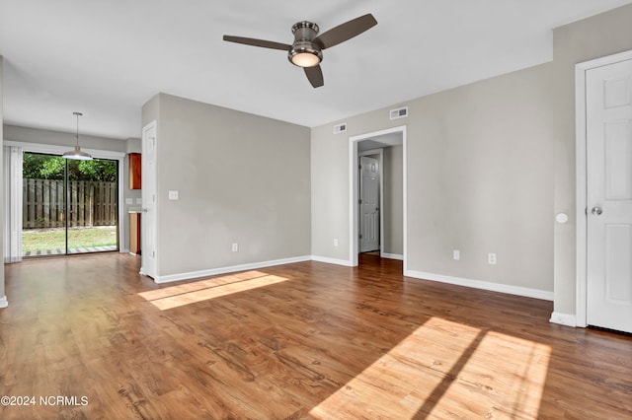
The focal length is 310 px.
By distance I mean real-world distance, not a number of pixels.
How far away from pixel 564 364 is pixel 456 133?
295 cm

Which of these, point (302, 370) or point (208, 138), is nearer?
point (302, 370)

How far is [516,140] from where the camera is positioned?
366 cm

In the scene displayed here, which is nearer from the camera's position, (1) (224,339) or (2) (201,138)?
(1) (224,339)

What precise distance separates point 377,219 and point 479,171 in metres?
3.69

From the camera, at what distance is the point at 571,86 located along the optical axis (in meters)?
2.70

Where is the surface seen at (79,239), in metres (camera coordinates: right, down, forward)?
(-5.40, 0.67, 7.19)

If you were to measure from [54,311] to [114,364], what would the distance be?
5.64 ft

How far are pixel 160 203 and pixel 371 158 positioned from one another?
475 cm

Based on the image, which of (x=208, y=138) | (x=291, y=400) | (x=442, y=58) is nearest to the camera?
(x=291, y=400)

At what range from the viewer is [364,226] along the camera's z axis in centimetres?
719

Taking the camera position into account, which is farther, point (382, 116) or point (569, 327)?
point (382, 116)

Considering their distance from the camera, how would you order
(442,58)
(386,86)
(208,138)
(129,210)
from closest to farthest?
1. (442,58)
2. (386,86)
3. (208,138)
4. (129,210)

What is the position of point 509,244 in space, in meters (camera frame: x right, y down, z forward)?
(2.28, 0.40, 3.72)

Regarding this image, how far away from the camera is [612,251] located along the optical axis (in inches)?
99.0

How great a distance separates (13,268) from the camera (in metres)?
5.47

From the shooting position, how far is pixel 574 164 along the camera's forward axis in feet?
8.80

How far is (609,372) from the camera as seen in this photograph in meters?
1.93

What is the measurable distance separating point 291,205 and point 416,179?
2.38 metres

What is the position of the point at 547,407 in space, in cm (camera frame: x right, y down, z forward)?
(116, 100, 158)

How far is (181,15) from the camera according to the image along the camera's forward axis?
102 inches

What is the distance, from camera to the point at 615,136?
8.24 ft

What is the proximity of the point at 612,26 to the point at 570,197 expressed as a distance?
55.3 inches
